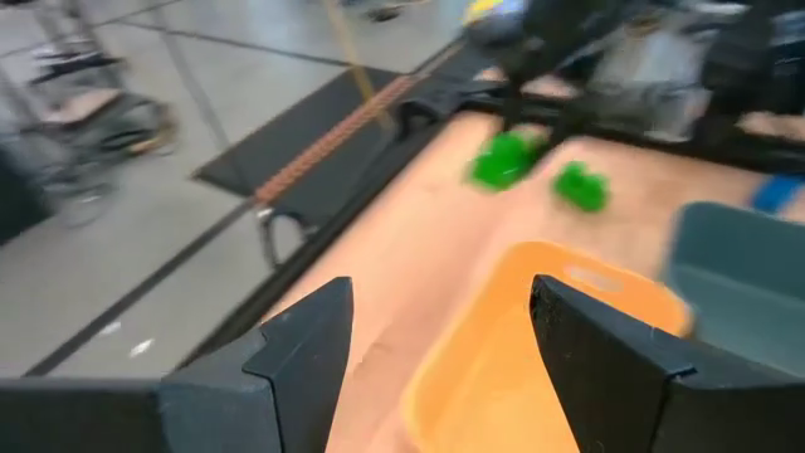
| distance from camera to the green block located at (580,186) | 50cm |
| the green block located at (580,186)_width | 4cm |
